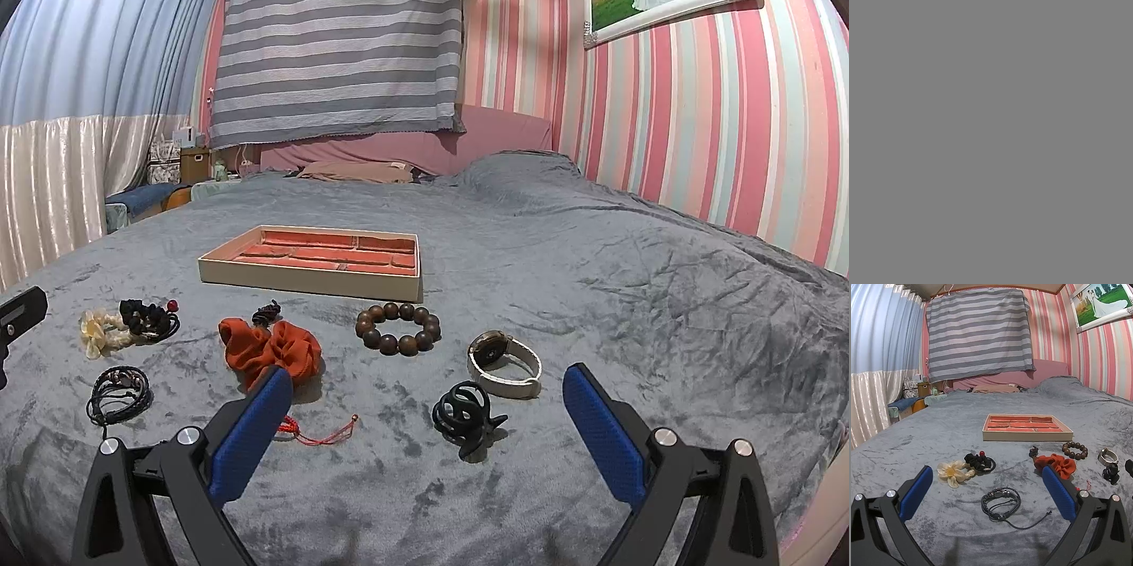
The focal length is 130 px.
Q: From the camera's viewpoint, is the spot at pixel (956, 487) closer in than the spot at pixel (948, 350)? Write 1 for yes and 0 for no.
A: 1
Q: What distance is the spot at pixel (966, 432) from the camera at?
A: 52.5 cm
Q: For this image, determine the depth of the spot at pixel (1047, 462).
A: 25.4 cm
